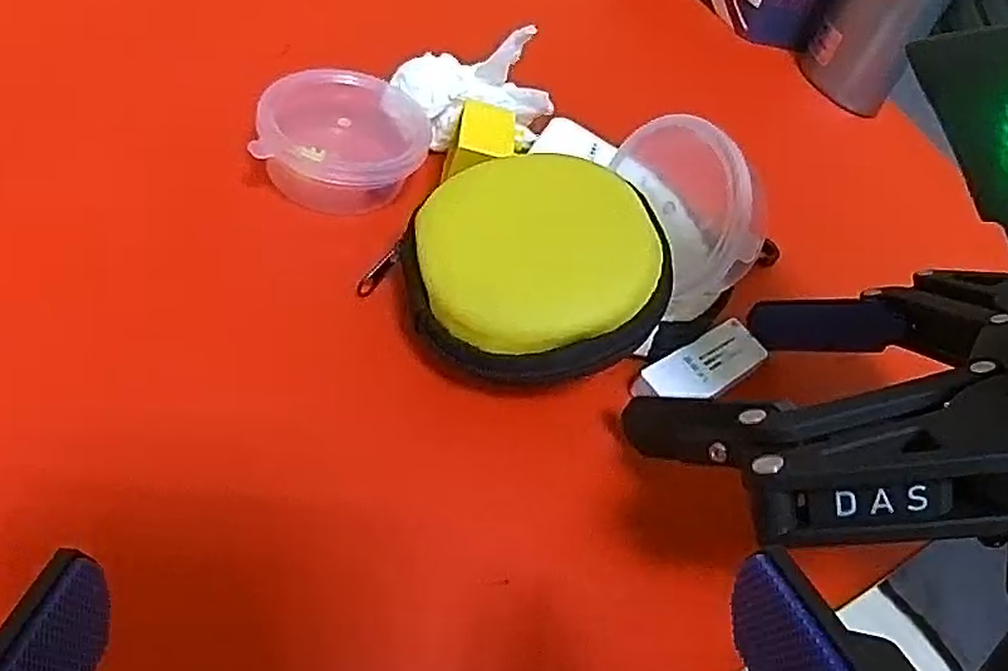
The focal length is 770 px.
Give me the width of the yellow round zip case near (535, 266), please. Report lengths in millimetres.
75 millimetres
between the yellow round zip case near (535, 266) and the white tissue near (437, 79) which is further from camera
Farther: the white tissue
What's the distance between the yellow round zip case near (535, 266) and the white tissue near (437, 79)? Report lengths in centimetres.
I'd say 10.0 centimetres.
